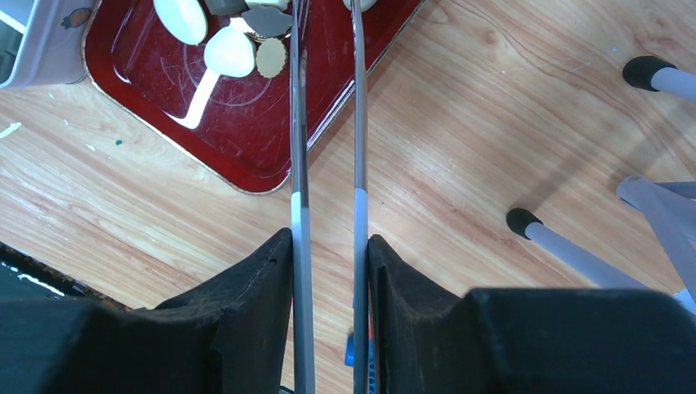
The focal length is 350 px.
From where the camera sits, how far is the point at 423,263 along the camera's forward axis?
0.303 metres

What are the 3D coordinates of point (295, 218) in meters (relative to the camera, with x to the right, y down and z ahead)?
(-0.019, 0.009, 0.134)

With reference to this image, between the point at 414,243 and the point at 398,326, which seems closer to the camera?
the point at 398,326

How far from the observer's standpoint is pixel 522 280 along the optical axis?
0.303 meters

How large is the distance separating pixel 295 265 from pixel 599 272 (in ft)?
0.572

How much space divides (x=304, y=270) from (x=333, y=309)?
215 millimetres

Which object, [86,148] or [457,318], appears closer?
[457,318]

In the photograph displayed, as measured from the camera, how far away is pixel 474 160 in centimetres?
26.8

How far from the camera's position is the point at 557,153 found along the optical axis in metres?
0.262

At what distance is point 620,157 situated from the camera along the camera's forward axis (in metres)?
0.260

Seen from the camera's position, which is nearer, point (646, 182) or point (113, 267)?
point (646, 182)

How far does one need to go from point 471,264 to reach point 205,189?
0.766ft

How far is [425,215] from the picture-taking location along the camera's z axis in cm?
28.7

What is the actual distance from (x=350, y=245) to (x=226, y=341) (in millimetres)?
238

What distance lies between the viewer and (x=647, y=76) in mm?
217

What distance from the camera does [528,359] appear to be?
0.030m

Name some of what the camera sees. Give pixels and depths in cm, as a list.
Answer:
- chocolates (230,53): 23.1 cm

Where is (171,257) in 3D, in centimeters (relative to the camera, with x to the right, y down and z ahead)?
(-15.8, 5.7, 31.9)
